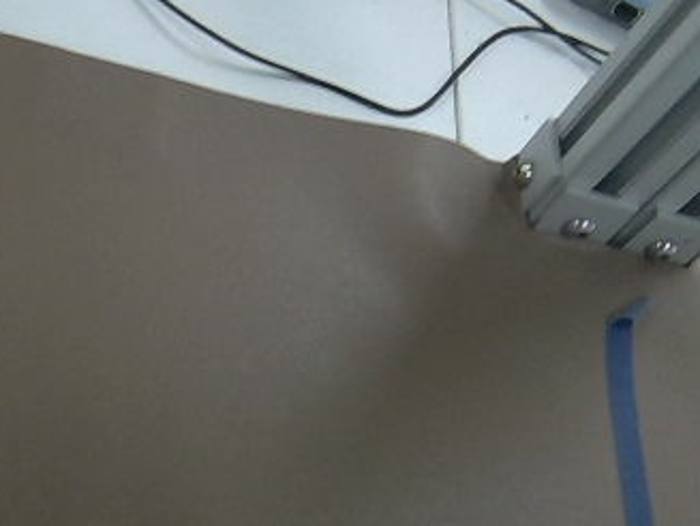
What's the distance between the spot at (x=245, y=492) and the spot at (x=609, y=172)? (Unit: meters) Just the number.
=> 0.160
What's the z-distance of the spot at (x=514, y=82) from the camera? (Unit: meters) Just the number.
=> 0.576
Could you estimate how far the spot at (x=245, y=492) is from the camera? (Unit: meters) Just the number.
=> 0.256
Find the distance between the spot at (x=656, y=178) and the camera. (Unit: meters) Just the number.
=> 0.329
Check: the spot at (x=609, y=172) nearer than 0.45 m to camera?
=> Yes.
